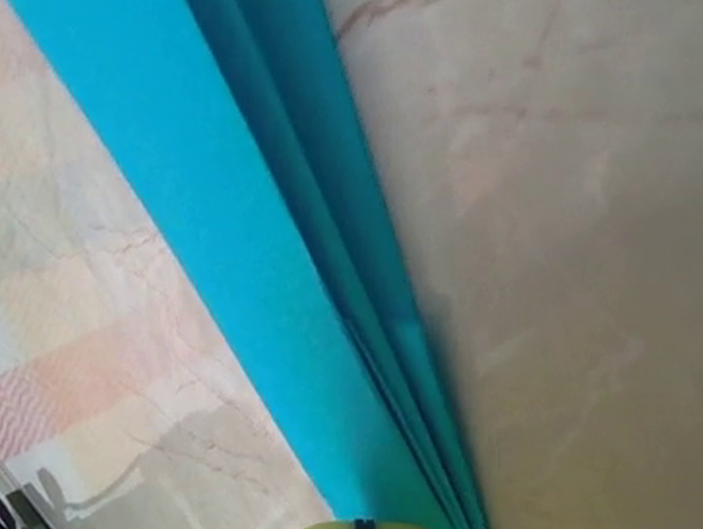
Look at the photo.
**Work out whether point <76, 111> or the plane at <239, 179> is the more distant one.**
Point <76, 111>.

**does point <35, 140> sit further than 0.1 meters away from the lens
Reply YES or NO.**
YES.

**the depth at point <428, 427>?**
About 0.077 meters.

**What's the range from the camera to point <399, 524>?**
About 0.088 meters.

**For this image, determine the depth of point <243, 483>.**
About 0.139 meters.

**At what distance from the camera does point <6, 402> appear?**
About 0.382 meters.

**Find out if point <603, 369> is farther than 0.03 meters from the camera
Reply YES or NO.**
YES.

